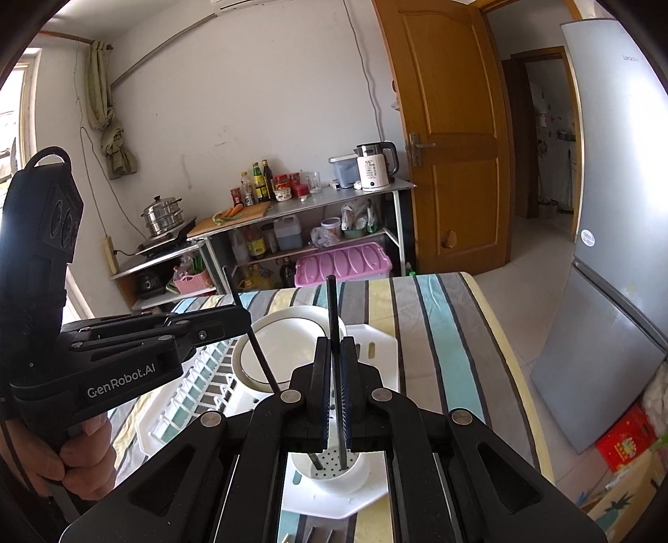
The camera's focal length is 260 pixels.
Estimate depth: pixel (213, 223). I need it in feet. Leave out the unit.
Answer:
4.1
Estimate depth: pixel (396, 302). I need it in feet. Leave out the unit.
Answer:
1.5
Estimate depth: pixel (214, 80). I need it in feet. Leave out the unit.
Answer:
3.8
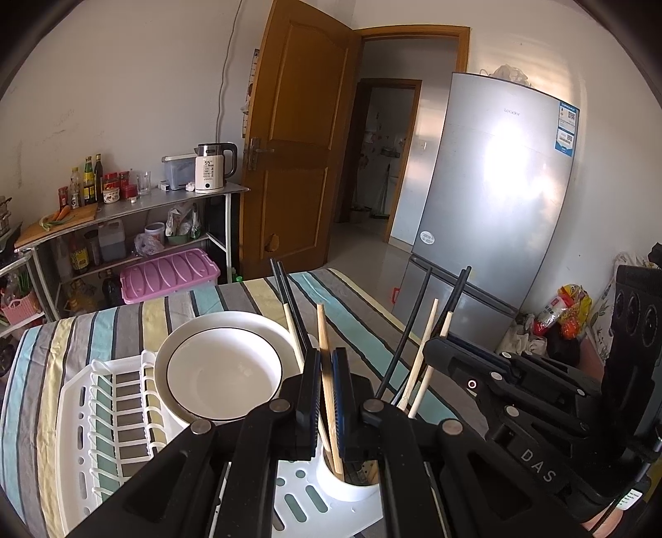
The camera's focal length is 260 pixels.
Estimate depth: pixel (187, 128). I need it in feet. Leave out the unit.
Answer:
3.6
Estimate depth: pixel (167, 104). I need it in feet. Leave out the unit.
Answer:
3.0
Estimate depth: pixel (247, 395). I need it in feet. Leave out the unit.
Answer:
0.8
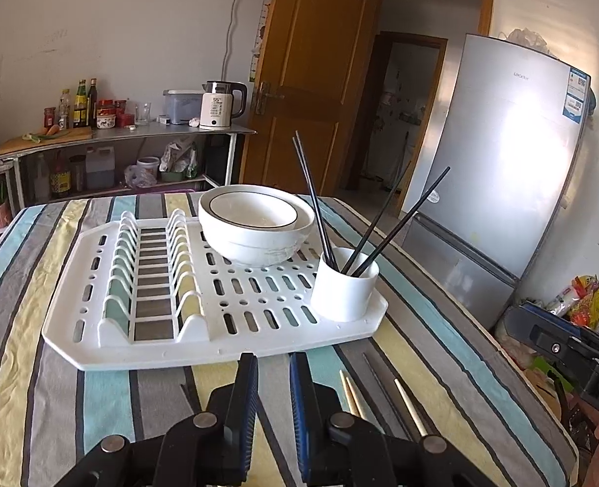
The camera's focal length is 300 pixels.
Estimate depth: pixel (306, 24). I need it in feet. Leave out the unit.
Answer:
4.4
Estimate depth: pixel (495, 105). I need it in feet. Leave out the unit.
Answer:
2.6
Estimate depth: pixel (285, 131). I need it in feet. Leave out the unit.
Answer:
5.4
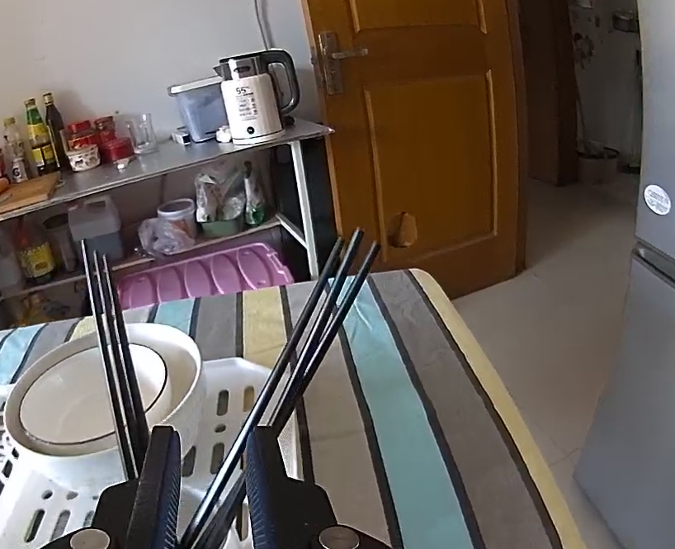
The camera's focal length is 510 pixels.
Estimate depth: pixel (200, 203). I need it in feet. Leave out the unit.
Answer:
5.2
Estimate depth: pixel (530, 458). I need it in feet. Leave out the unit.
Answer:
1.1
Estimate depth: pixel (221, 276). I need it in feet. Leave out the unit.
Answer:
5.0
